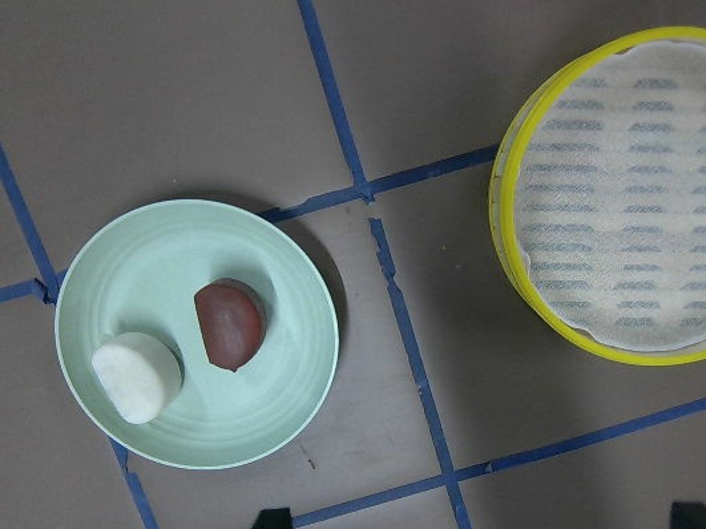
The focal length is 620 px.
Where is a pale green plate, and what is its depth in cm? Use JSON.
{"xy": [137, 275], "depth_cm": 45.3}
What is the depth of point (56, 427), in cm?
47.8
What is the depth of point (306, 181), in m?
0.451
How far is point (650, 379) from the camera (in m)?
0.493
